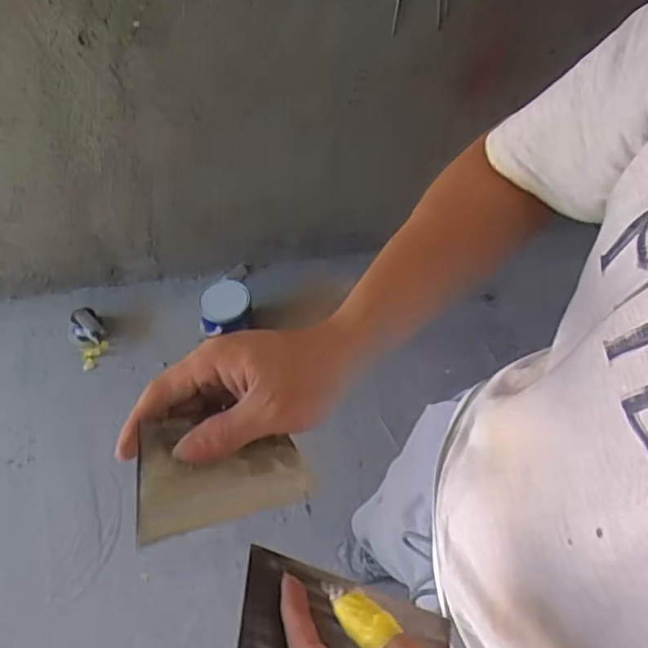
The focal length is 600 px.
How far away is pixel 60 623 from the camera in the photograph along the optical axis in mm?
1286

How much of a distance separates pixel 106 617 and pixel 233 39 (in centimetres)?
129.6

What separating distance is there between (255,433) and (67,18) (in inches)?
45.38

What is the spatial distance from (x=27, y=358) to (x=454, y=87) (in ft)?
4.781

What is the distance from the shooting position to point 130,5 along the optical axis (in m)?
1.156

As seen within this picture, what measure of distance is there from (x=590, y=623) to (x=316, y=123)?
1.529m

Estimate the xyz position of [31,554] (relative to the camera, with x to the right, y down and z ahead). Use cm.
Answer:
(-67.2, 52.6, 136.8)

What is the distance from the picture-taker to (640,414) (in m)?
0.288

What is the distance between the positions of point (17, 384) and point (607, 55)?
5.464ft

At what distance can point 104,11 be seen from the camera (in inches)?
45.48

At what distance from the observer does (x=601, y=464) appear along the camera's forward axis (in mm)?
321

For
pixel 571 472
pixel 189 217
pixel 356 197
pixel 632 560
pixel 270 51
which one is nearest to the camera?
pixel 632 560

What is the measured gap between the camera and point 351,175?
6.173 feet

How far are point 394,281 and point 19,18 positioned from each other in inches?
43.57

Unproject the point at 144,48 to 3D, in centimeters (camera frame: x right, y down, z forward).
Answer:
(-39.1, -60.1, 125.1)

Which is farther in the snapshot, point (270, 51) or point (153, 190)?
point (153, 190)

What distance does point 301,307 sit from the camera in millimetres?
1823

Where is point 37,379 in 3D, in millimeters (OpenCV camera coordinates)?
(-800, 152, 1639)

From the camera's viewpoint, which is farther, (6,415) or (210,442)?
(6,415)

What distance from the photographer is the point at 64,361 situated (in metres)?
1.681

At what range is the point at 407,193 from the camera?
1997mm

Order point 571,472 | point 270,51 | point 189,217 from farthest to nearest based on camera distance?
point 189,217, point 270,51, point 571,472

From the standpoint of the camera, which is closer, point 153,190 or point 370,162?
point 153,190
